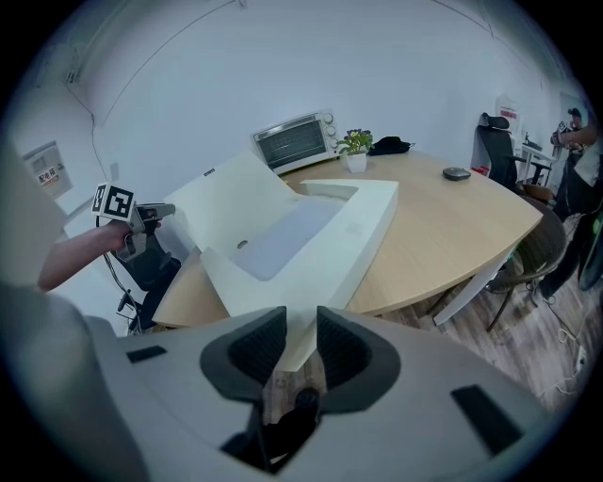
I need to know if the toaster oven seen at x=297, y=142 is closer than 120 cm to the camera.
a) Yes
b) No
a
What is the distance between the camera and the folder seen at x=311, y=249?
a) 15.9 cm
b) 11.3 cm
a
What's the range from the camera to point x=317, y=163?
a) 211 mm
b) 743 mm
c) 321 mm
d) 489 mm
b
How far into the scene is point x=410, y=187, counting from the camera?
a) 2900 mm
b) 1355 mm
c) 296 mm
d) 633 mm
c
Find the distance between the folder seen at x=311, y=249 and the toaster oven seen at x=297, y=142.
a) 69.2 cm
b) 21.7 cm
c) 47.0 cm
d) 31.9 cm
a
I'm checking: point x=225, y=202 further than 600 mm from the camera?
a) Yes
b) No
b
